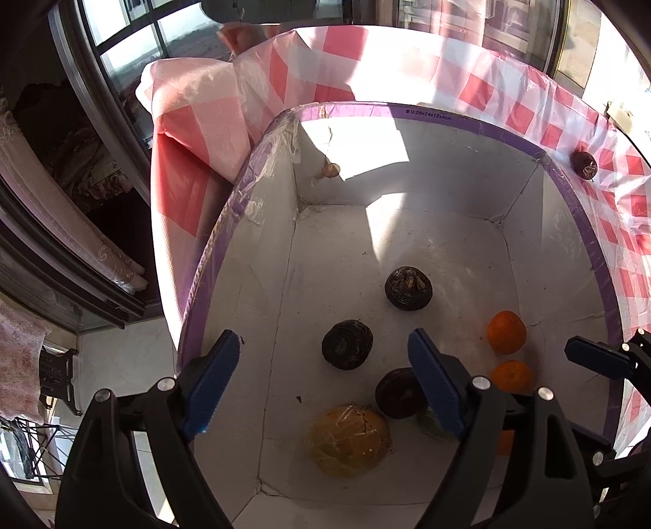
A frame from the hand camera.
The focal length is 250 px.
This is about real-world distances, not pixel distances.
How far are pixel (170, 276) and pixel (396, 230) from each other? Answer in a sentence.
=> The distance is about 0.21 metres.
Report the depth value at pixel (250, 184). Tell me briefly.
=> Around 0.14 metres.
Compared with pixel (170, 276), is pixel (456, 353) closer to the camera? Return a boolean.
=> false
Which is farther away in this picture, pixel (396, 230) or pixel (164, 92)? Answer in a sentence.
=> The farther one is pixel (396, 230).
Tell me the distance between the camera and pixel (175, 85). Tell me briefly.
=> 0.09 metres from the camera.
